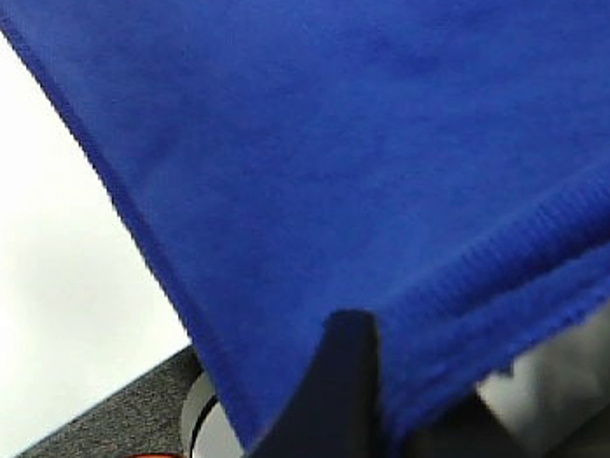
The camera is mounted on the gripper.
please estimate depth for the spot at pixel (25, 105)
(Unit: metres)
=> 0.339 m
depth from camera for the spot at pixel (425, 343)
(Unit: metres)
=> 0.104 m
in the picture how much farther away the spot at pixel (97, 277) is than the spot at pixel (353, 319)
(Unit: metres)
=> 0.233 m
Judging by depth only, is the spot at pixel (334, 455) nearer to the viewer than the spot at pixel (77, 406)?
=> Yes
